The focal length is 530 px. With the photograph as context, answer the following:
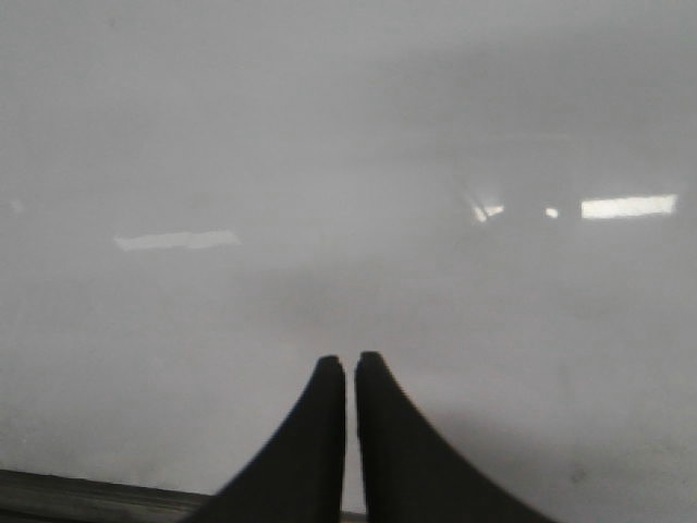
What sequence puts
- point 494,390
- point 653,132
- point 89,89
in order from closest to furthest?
point 653,132 → point 494,390 → point 89,89

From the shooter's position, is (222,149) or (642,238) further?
(222,149)

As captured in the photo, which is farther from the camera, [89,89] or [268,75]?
[89,89]

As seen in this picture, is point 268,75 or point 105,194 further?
point 105,194

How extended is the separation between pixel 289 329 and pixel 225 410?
0.054 meters

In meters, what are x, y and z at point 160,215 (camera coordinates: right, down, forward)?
(-0.082, -0.015, 0.229)

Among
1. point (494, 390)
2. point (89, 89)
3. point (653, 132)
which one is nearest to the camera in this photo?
point (653, 132)

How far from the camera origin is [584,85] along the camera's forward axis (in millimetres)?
168

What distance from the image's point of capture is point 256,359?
8.94 inches

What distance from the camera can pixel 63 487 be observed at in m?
0.274

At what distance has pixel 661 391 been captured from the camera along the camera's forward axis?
178 millimetres

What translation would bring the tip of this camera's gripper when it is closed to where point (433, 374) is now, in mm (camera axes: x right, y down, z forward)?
(30, 15, 84)

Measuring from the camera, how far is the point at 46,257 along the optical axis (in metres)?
0.255

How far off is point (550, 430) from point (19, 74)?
269 mm

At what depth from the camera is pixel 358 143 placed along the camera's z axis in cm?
19.5

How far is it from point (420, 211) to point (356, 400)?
10.4 centimetres

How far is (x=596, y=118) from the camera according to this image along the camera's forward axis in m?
0.169

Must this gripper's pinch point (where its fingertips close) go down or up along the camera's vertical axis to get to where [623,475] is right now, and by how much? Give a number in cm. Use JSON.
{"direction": "down", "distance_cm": 4.7}

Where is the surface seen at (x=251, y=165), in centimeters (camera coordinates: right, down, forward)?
(-4.0, -3.4, 21.1)

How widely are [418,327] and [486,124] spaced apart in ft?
0.251

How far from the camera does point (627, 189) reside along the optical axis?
170 millimetres

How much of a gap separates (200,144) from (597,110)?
146mm

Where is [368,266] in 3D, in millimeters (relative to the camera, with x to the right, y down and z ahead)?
(6, 6, 202)

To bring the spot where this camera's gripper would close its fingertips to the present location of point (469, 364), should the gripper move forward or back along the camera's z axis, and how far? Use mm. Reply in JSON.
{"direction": "forward", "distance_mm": 79}

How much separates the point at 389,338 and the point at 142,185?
0.406ft

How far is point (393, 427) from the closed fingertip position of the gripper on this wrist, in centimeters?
3.5

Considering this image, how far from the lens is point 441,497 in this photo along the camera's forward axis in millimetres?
65
